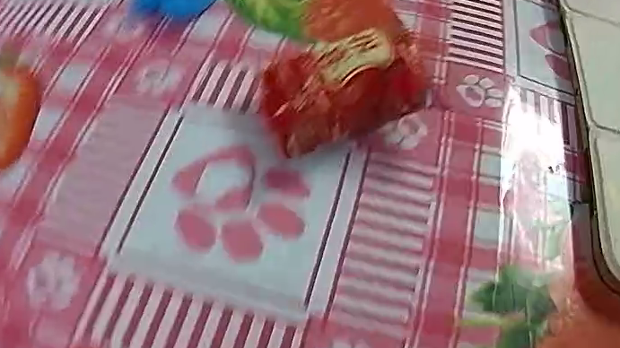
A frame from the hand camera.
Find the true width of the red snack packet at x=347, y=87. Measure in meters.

0.032m

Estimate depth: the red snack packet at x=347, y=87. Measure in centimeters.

17.2cm

